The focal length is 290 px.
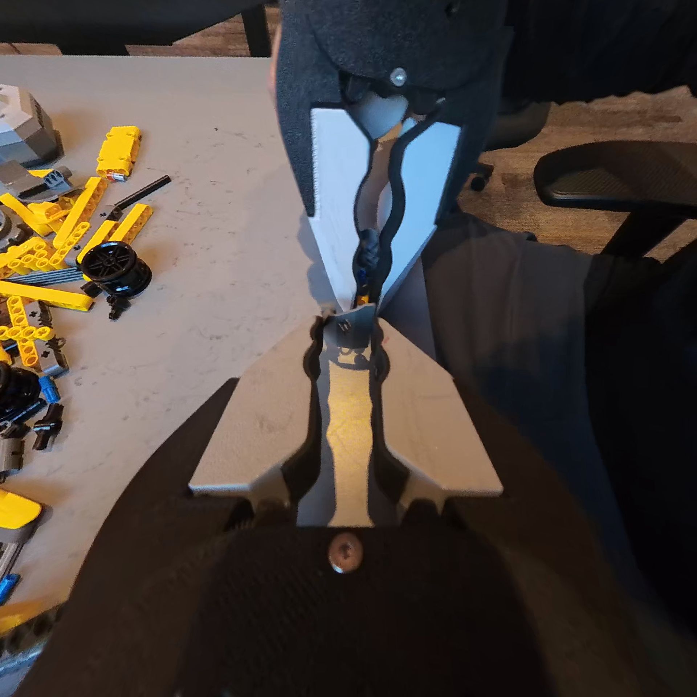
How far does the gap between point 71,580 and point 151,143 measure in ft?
1.042

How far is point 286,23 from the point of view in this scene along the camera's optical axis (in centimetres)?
10.3

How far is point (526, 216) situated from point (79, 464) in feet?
4.762

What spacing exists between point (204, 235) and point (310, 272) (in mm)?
86

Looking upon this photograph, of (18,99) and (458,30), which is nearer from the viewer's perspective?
(458,30)

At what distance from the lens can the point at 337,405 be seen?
0.166m

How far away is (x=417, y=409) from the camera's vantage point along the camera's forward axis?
83mm

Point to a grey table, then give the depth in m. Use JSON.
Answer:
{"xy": [226, 188], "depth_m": 0.237}

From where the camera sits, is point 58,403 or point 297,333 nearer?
point 297,333

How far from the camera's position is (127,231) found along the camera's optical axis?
0.207m

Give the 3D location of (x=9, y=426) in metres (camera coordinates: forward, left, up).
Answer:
(0.152, 0.176, -0.040)

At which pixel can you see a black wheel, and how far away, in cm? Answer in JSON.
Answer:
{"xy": [113, 268], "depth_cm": 18.1}

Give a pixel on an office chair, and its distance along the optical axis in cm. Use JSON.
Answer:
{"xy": [622, 177], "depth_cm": 29.5}

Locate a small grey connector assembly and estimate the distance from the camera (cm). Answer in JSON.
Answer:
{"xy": [350, 329], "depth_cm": 14.0}

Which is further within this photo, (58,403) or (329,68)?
(58,403)

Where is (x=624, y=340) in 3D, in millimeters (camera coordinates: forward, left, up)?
(235, -222, 6)

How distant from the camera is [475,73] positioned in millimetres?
114

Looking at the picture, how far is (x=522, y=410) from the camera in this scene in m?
0.248

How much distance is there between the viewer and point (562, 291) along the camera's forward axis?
291 mm

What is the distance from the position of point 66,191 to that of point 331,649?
307mm

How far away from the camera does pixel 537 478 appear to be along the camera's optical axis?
0.215 feet

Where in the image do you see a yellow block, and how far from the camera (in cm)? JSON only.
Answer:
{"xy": [118, 151], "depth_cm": 24.2}
